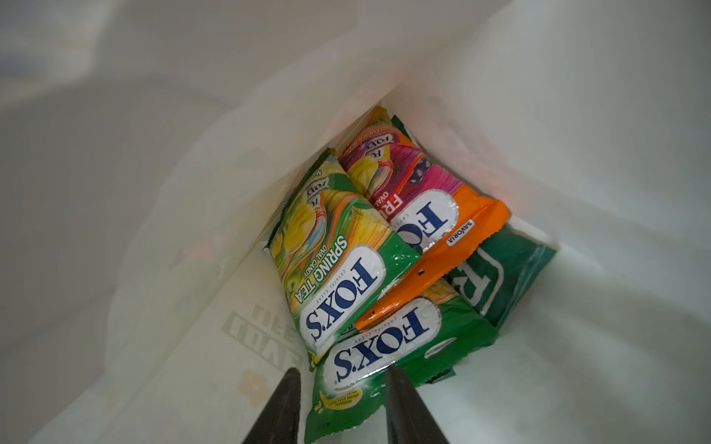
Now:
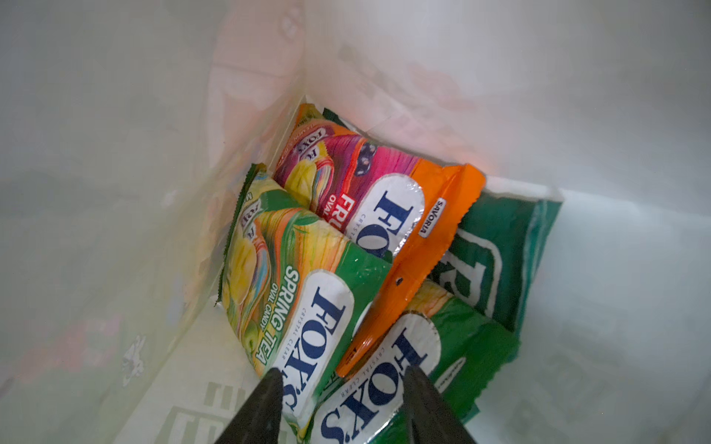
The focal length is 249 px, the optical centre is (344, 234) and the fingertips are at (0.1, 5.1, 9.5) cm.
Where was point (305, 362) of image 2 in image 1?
[334, 309]
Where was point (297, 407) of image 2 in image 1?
[320, 339]
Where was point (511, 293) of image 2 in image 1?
[503, 302]
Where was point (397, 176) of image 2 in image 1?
[442, 193]
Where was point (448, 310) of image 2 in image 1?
[453, 303]
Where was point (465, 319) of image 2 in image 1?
[464, 312]
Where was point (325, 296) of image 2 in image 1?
[364, 265]
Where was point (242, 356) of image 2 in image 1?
[280, 293]
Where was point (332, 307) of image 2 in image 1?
[367, 275]
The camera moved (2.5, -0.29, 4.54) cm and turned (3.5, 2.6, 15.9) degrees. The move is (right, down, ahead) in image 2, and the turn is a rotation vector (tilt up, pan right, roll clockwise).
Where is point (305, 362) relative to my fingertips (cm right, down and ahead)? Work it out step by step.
Same point in image 1: (334, 309)
Lens distortion: small
Without the rotation = (334, 309) rotated by (-3.5, -2.6, -15.9) degrees = (346, 327)
Disparity in x = 346 - 305 = 41 px
Pixels from centre = 346 - 344 = 2 px
Depth = (focal length × move right - pixels from centre × move ahead) / disparity = (249 × 2.5 - 2 × 4.54) / 41 = (622.5 - 9.08) / 41 = 613.42 / 41 = 15.0 cm
Right of the camera ≈ -2.4 cm
Down from the camera ≈ 7.2 cm
Offset = (right, down, depth) - fingertips = (-2.4, 7.2, 15.0) - (0.1, 5.1, 9.5) = (-2.5, 2.1, 5.5) cm
Between the fingers? no
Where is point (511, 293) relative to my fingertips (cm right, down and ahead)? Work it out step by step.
Same point in image 1: (503, 302)
Lens distortion: small, but non-square pixels can throw off triangulation
Depth ≈ 11.3 cm
Right of the camera ≈ 7.6 cm
Down from the camera ≈ 2.5 cm
Offset = (right, down, depth) - fingertips = (7.6, 2.5, 11.3) - (0.1, 5.1, 9.5) = (7.5, -2.6, 1.8) cm
Between the fingers? no
